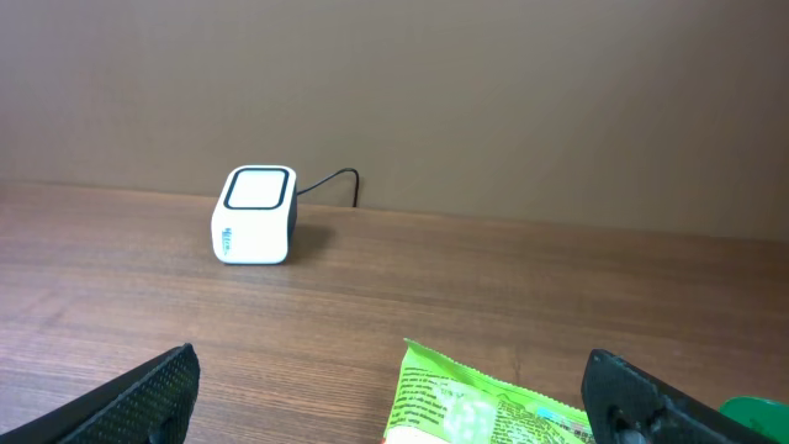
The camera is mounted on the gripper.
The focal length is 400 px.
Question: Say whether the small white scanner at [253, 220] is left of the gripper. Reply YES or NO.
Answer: YES.

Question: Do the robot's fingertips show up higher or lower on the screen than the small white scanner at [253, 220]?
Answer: In the 2D image, the robot's fingertips appear lower than the small white scanner at [253, 220].

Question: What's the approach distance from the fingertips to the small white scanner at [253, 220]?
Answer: Still 35.0 centimetres.

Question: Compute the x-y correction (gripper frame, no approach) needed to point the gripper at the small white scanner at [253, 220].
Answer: Go 16.2 centimetres left and 12.0 centimetres down.

